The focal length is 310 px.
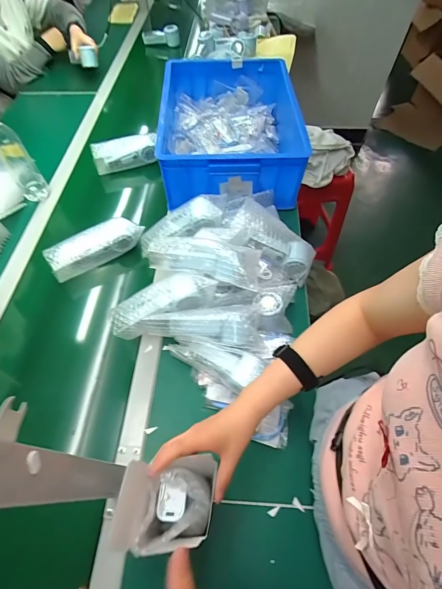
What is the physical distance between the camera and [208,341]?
1.804 feet

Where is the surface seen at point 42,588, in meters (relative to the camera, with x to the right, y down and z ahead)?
(-0.462, 0.761, 0.799)

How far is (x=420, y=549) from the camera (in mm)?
197

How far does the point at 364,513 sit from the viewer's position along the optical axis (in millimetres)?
295

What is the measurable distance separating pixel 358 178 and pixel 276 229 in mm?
1493

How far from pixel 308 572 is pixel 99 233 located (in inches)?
27.87

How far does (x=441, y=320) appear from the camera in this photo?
22.5cm

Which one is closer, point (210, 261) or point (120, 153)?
point (210, 261)

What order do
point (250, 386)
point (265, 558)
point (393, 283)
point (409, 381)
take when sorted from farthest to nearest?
point (265, 558), point (250, 386), point (393, 283), point (409, 381)

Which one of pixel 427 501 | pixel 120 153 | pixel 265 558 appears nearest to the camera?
pixel 427 501

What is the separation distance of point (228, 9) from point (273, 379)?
4.928 feet

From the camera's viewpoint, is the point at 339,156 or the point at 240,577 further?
the point at 339,156

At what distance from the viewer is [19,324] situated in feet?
2.464

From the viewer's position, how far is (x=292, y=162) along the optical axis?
683mm

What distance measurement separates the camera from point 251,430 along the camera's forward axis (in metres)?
0.371

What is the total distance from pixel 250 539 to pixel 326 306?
1.030 m

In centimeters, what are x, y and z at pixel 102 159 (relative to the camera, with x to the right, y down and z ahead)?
(-33.1, -37.7, 86.7)

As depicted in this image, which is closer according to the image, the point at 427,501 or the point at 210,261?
the point at 427,501

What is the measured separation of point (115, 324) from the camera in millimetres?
566

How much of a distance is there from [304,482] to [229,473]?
20.5 centimetres

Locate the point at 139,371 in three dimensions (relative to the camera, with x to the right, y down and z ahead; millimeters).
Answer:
(-155, 147, 588)

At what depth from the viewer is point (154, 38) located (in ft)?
4.187

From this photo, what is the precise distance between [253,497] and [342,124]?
2.423 metres
